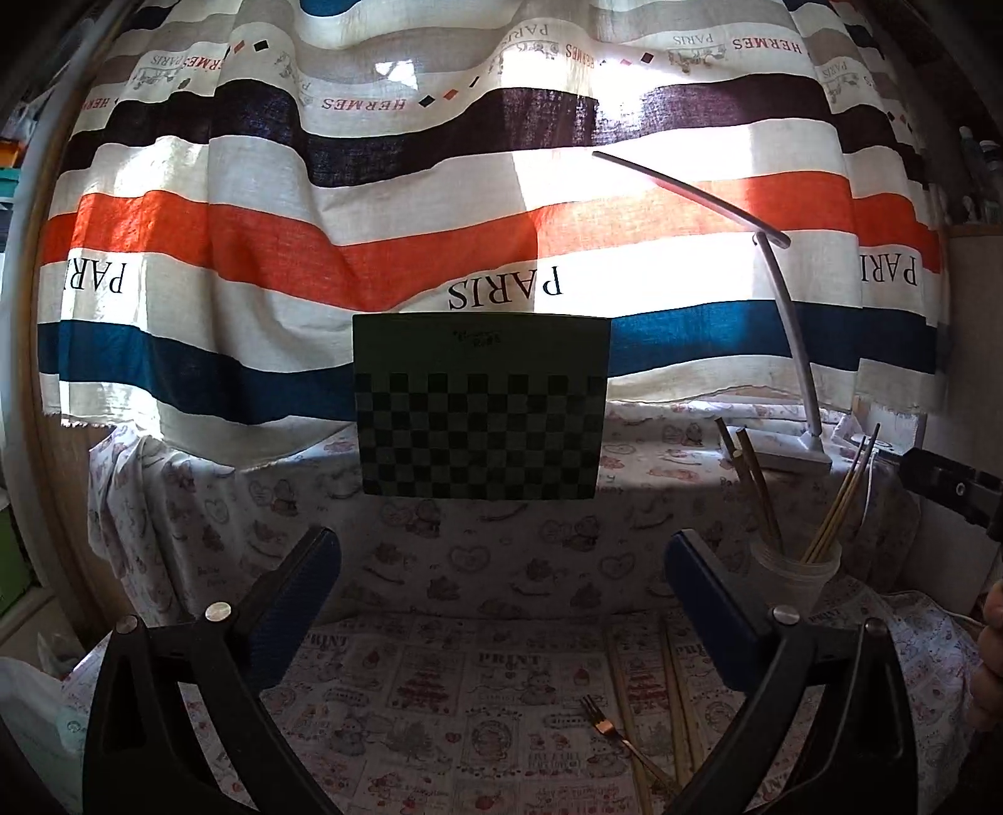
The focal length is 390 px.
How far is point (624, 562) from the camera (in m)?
0.316
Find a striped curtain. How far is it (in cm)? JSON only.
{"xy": [439, 251], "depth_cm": 30.4}
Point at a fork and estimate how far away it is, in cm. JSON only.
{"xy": [605, 731], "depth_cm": 19.9}
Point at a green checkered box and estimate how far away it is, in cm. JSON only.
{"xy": [480, 408], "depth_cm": 25.5}
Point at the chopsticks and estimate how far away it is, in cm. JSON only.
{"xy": [674, 703], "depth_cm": 21.5}
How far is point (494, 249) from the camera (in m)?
0.348
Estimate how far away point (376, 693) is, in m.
0.231
